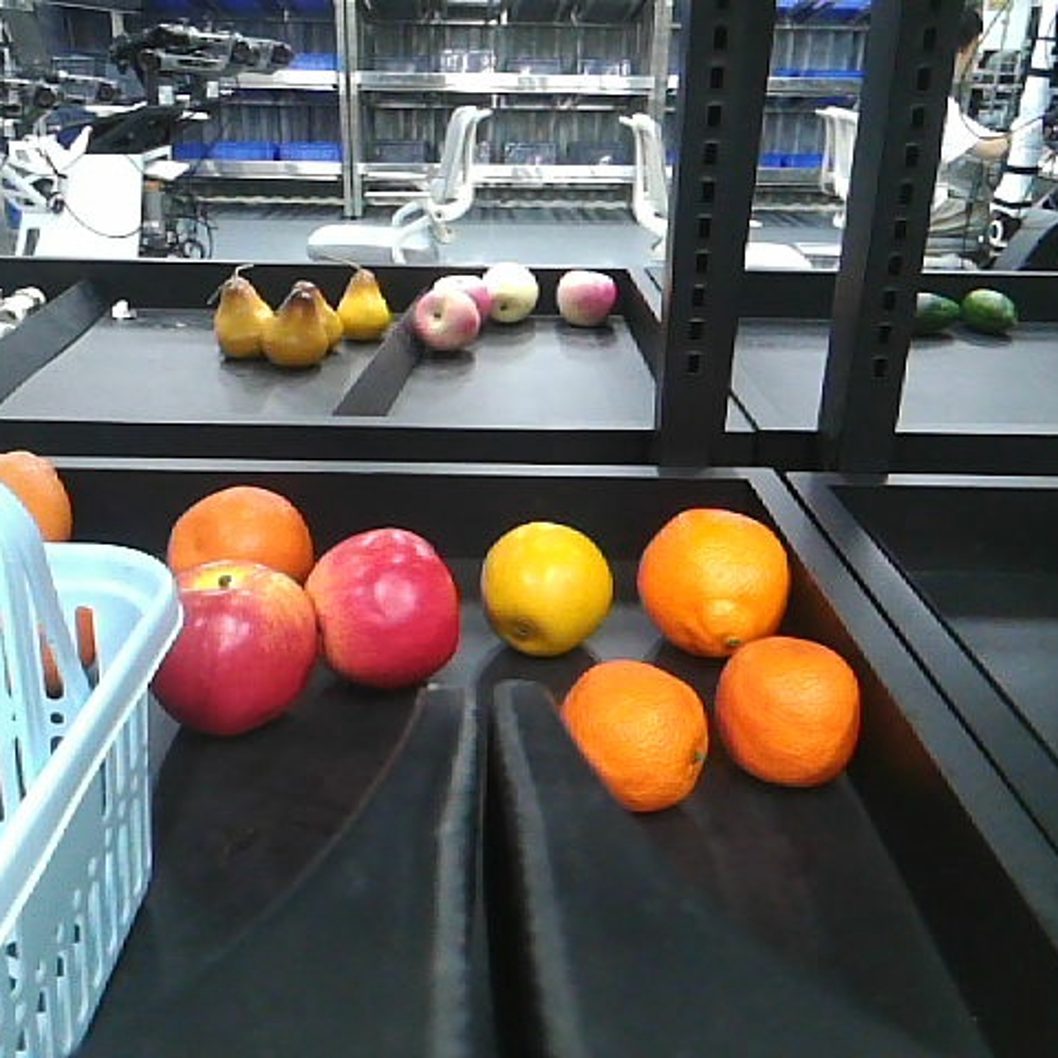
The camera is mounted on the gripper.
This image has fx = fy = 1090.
Side to side, the width of the apple at pixel (382, 589) is about 8.2 cm.
A gripper closing on the lemon needs an opening of about 8.2 cm.
